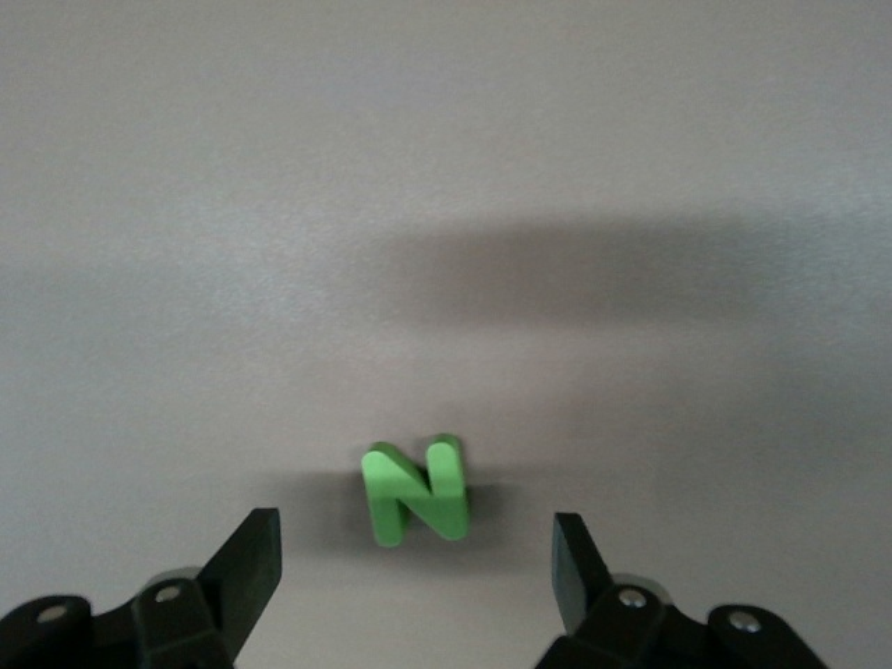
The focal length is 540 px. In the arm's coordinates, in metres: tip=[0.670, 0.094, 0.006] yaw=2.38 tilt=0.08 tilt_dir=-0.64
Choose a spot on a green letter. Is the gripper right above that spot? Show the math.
Green letter: at (397, 491)
Spot straight below the gripper: (421, 528)
Offset right in the image ≈ -0.005 m
Offset up in the image ≈ 0.016 m
Image right, in the arm's axes = (cos(yaw), sin(yaw)) = (cos(2.38), sin(2.38)) = (-0.724, 0.690)
Image up, in the arm's axes = (-sin(yaw), cos(yaw)) = (-0.690, -0.724)
Move = offset right × image right + offset up × image up = -0.005 × (-0.724, 0.690) + 0.016 × (-0.690, -0.724) = (-0.007, -0.015) m
Target = tip + move = (0.670, 0.094) + (-0.007, -0.015) = (0.663, 0.079) m
Distance to move = √((-0.007)² + (-0.015)²) = 0.017 m
Lined up (within 0.02 m)? 0.017 < 0.02, so yes
